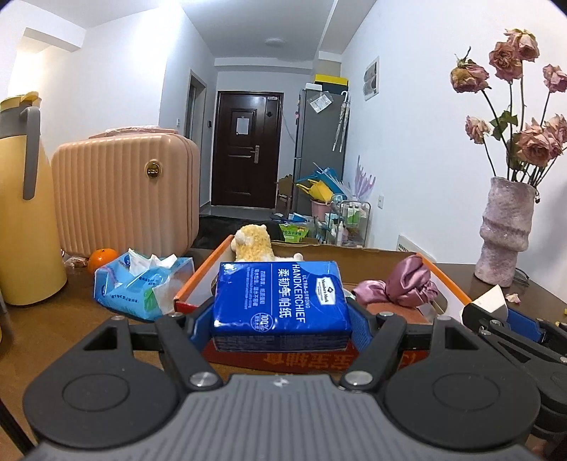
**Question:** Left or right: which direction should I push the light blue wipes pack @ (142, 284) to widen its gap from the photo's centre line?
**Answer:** left

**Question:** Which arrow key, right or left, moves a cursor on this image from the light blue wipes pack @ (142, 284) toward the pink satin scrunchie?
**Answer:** right

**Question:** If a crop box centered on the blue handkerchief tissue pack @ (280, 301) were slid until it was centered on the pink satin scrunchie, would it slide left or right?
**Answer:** right

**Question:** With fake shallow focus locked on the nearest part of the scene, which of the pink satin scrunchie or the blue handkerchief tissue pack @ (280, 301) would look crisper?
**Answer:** the blue handkerchief tissue pack

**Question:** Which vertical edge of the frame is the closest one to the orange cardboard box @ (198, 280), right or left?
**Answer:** left

